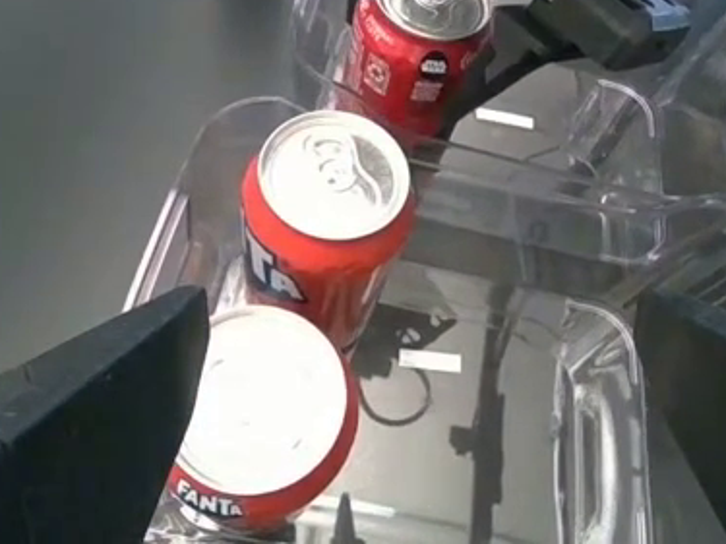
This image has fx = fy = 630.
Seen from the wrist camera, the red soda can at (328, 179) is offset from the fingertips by 2.9 cm to the left.
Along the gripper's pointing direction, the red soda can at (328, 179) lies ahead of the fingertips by 12.0 cm.
